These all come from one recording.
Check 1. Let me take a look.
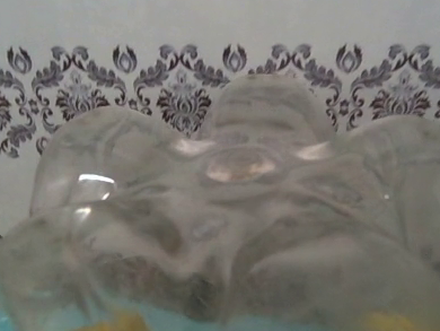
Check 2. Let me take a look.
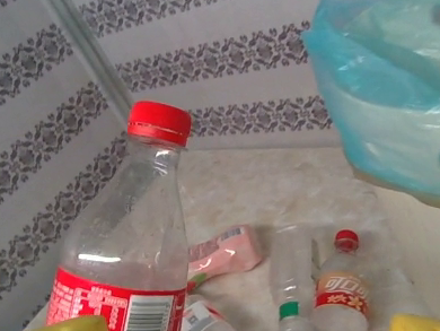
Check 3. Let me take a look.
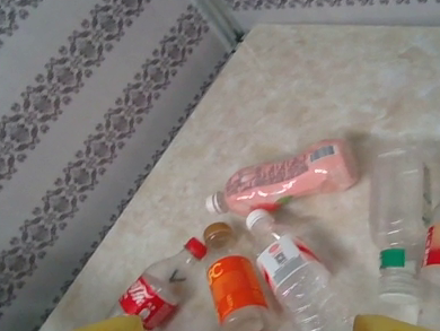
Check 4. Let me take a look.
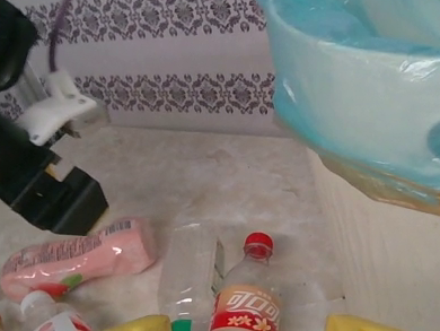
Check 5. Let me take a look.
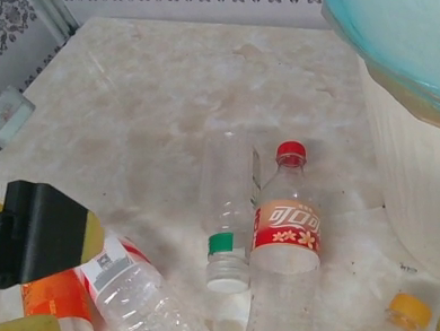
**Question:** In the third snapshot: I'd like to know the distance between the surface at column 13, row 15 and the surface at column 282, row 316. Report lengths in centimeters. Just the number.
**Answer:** 57.9

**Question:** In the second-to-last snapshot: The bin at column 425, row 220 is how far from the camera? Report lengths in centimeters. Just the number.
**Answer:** 22.6

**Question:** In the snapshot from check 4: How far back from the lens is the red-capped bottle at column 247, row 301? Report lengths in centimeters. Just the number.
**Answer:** 39.0

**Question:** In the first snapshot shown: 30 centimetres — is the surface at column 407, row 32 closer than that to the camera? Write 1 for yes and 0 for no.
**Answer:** 1

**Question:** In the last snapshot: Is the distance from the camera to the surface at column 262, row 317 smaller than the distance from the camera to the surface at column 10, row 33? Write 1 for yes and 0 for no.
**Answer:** 1

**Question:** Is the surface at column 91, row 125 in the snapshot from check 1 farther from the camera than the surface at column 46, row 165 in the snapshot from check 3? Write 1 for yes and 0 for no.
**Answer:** 0

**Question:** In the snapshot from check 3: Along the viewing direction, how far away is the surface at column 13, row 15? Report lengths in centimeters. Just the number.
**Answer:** 67.9

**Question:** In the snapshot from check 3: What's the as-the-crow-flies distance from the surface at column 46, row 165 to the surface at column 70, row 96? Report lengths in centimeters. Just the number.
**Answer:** 12.3

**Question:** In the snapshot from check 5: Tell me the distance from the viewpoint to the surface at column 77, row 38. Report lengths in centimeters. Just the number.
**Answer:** 81.3

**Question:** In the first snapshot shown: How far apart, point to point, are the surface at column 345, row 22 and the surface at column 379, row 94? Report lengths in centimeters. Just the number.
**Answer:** 4.3

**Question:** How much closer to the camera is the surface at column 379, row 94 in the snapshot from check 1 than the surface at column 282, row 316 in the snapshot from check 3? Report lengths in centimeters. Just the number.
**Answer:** 27.6

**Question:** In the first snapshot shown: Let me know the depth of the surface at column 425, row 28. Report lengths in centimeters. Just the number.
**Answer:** 21.4

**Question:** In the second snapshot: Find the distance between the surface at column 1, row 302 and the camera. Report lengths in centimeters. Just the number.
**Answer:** 82.0

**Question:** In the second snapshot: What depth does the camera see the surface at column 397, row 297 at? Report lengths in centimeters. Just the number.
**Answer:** 51.0

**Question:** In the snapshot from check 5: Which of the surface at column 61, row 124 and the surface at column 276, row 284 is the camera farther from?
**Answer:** surface at column 61, row 124

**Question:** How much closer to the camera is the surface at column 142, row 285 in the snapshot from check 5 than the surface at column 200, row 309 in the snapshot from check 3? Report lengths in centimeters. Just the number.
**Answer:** 17.4

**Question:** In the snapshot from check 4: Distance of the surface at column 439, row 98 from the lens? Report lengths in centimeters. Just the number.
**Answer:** 16.8

